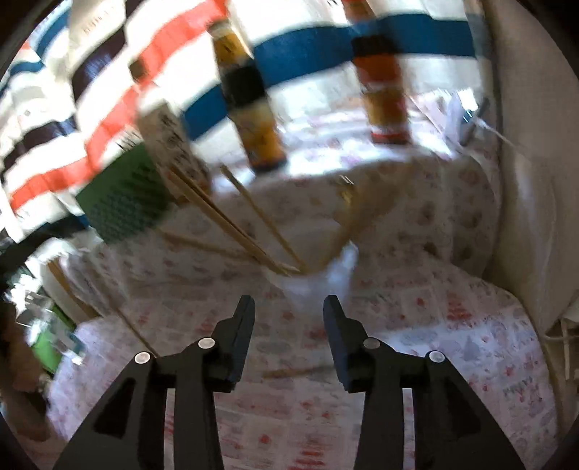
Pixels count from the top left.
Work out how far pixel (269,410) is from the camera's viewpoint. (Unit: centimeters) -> approx. 18.8 cm
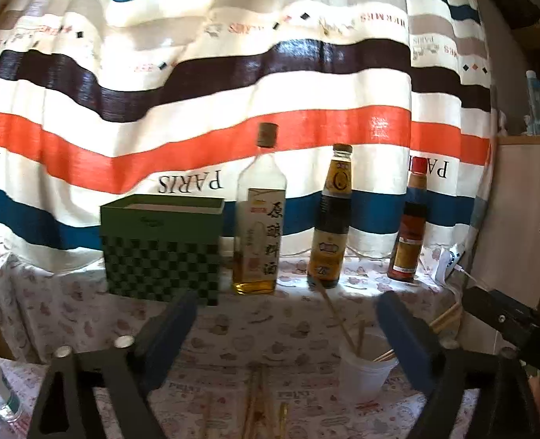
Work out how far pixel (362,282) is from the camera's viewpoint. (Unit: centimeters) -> approx. 43.2 cm
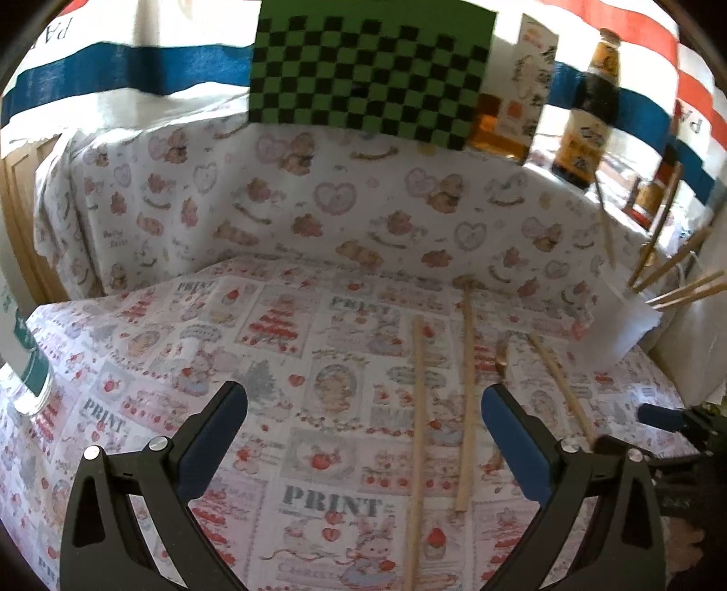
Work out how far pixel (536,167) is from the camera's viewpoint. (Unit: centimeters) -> approx. 24.6 cm
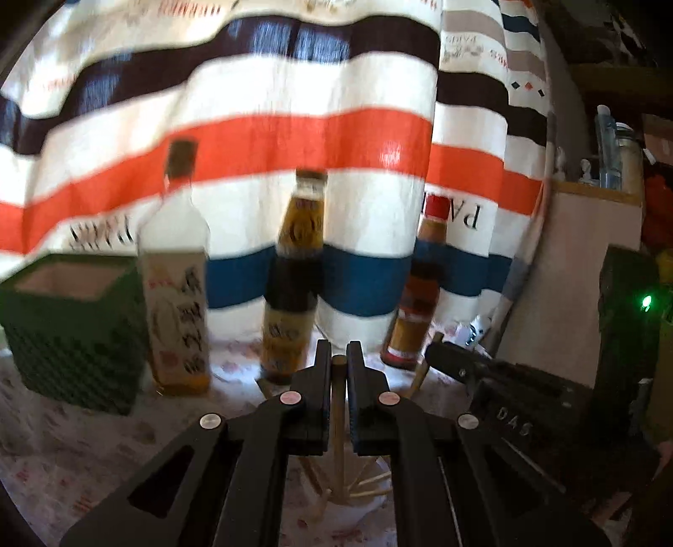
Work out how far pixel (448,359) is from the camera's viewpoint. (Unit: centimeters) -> approx. 15.5 cm
